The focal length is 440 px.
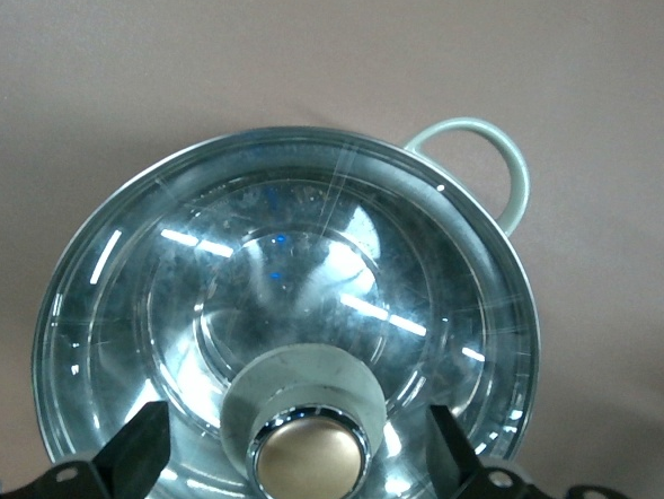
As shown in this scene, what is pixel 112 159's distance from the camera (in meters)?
0.30

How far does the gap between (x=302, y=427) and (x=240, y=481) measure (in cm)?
12.7

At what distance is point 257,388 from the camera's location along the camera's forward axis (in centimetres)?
16.6

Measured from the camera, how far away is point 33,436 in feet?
1.07

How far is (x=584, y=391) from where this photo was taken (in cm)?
38.2

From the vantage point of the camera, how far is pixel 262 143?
185 millimetres

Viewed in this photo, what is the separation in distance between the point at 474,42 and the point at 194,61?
200mm

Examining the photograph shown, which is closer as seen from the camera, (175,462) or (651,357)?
(175,462)

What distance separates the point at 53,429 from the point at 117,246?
0.291ft

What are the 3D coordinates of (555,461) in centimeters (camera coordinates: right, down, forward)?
(20.2, 19.2, 39.0)

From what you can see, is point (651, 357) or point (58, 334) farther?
point (651, 357)

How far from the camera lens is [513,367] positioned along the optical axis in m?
0.22

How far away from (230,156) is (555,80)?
0.895 feet

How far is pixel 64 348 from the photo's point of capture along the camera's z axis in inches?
7.61

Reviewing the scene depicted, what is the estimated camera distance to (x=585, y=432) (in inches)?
15.32

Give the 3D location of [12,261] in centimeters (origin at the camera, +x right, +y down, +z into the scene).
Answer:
(-22.8, 0.8, 30.6)

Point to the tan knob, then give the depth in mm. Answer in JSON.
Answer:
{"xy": [308, 461], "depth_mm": 151}

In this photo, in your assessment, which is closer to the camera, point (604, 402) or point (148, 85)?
point (148, 85)
